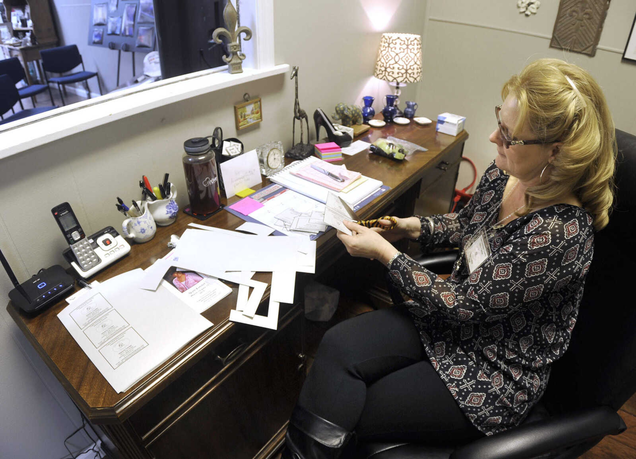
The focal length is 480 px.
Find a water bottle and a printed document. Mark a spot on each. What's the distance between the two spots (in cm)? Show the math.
Water bottle: at (201, 176), depth ≈ 112.7 cm
Printed document: at (130, 328), depth ≈ 88.8 cm
Offset across the image ≈ 32.0 cm
Depth offset = 112.7 - 88.8 = 23.9 cm
Straight-line distance = sqrt(offset across the image^2 + depth offset^2) = sqrt(32.0^2 + 23.9^2) = 39.9 cm
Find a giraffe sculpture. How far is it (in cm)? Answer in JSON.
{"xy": [298, 111], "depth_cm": 143.6}
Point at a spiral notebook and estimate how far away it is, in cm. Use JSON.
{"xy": [320, 189], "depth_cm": 129.2}
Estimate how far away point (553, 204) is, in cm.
92.6
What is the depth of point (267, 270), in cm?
101.8
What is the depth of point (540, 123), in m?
0.889
